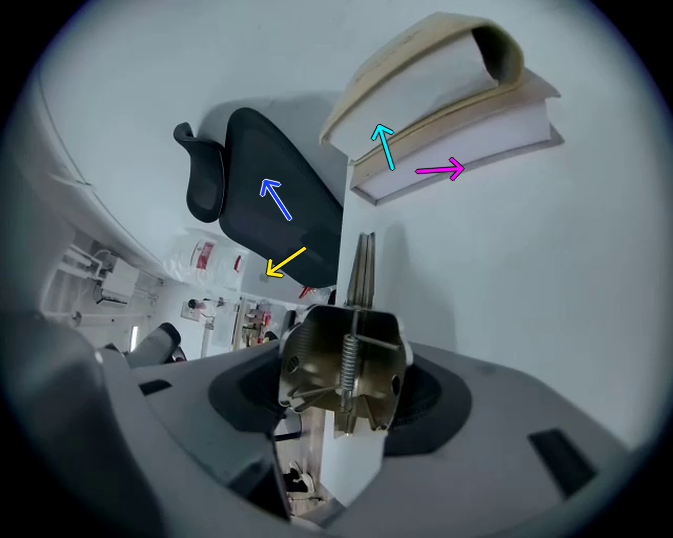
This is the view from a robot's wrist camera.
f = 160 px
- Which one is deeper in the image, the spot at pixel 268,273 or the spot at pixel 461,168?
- The spot at pixel 268,273 is farther.
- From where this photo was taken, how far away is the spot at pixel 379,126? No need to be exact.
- Looks like 0.10 m.
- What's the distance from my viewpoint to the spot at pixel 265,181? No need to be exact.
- 0.33 m, roughly.
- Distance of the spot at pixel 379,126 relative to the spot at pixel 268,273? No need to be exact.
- Somewhere around 1.06 m.
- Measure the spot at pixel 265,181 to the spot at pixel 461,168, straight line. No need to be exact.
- Best guess: 0.38 m.
